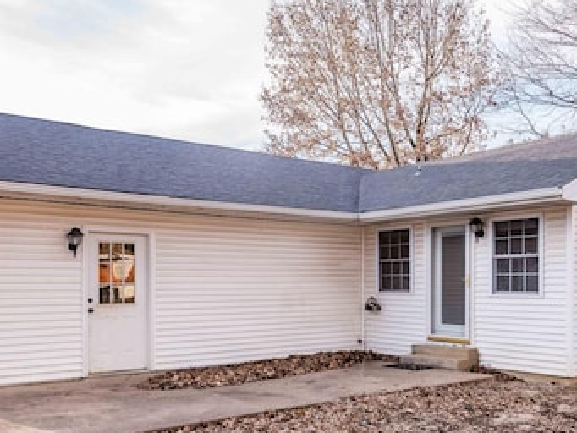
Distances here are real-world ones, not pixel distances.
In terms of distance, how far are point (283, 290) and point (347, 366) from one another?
161cm

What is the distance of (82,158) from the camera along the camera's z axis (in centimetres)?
909

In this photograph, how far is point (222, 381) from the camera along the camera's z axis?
826 centimetres

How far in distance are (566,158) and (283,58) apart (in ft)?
48.6

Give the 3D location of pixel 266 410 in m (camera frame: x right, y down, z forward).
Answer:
(-0.23, 2.03, 6.46)

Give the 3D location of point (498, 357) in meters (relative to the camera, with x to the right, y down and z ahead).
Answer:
(3.05, 2.05, 8.79)

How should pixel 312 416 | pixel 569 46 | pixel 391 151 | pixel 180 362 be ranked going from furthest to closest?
pixel 391 151 > pixel 569 46 > pixel 180 362 > pixel 312 416

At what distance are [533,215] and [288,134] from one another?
574 inches

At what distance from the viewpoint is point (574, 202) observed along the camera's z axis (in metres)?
7.80

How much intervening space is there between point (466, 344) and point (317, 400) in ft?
10.7

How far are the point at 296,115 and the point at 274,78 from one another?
1.64 metres

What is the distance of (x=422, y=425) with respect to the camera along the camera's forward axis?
19.6ft

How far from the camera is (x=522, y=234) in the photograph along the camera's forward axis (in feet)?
28.5

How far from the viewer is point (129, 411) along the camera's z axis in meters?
6.39

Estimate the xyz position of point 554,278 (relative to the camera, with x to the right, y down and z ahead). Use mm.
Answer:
(3587, 832, 8184)

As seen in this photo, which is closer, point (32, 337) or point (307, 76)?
point (32, 337)

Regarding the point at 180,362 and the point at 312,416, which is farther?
the point at 180,362

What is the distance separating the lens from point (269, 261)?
10011mm

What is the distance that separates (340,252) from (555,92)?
866 cm

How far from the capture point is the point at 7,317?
770cm

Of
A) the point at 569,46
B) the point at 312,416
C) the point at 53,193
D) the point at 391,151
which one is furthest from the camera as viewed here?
the point at 391,151

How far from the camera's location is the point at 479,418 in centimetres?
625

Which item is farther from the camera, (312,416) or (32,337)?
(32,337)
